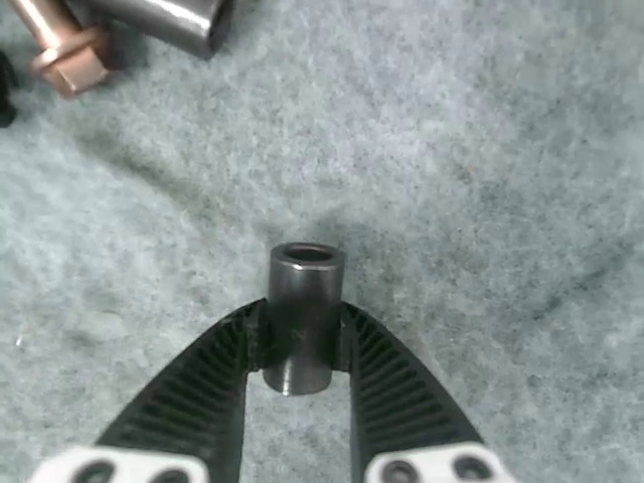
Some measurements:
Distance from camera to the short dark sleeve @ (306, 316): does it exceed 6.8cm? Yes
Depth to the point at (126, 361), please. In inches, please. The camera is 5.0in from the point at (126, 361).
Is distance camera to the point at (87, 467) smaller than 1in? No
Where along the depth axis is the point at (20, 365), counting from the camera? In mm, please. That's 126mm.
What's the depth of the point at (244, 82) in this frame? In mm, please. Estimated at 116mm.
